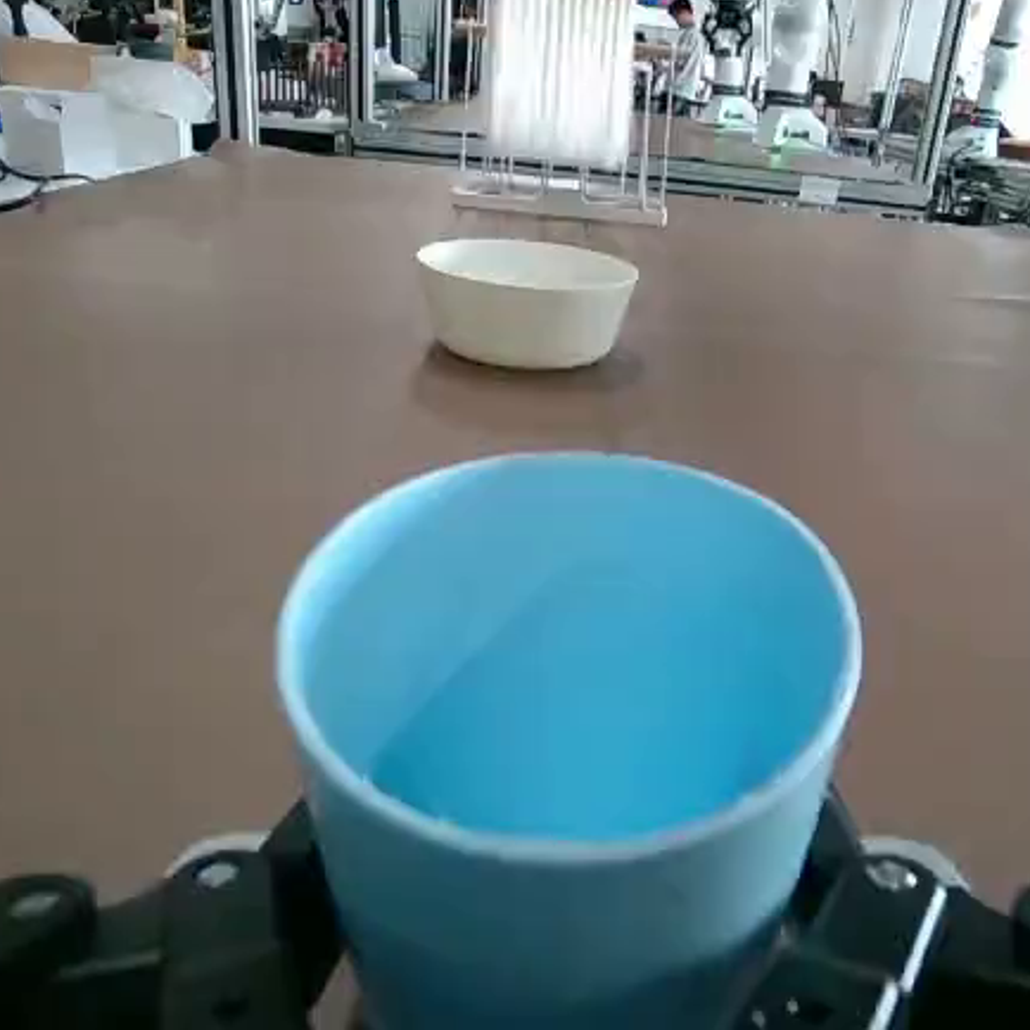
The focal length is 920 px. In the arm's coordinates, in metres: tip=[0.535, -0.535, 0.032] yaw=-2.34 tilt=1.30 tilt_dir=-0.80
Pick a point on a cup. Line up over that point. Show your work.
Cup: pixel (573, 696)
Spot straight below the gripper: (584, 772)
Error right in the image ≈ -0.003 m
Error up in the image ≈ 0.004 m
Image right, in the arm's axes = (cos(yaw), sin(yaw)) = (cos(-2.34), sin(-2.34)) = (-0.696, -0.718)
Image up, in the arm's axes = (-sin(yaw), cos(yaw)) = (0.718, -0.696)
Move = error right * image right + error up * image up = -0.003 * (-0.696, -0.718) + 0.004 * (0.718, -0.696) = (0.005, -0.001) m
Target = tip + move = (0.535, -0.535) + (0.005, -0.001) = (0.540, -0.536) m
Distance to move = sqrt(0.005^2 + (-0.001)^2) = 0.005 m
Lined up before moving (within 0.02 m)? 0.005 < 0.02, so yes
